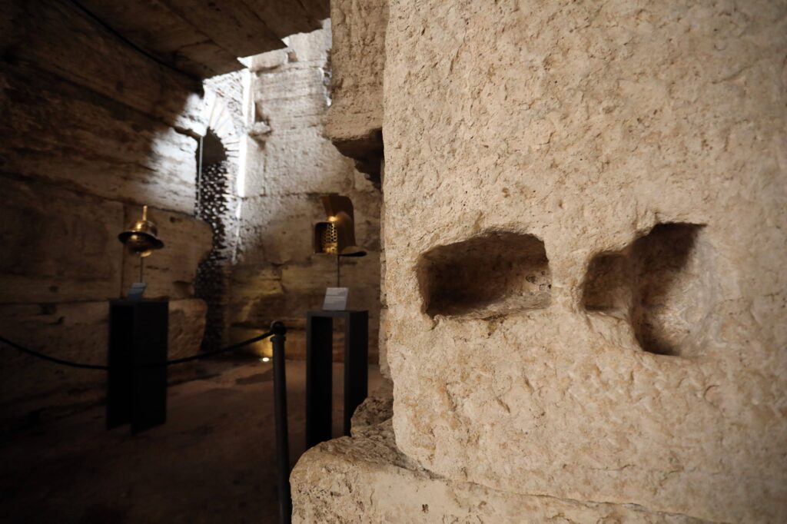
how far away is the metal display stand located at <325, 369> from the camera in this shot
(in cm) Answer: Approximately 369.5 cm.
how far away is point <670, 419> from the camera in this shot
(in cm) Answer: Approximately 169.1 cm.
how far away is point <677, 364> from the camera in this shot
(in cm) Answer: Approximately 169.6 cm.
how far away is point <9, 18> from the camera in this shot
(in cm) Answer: Approximately 456.4 cm.
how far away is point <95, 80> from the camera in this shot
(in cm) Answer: Approximately 527.8 cm.
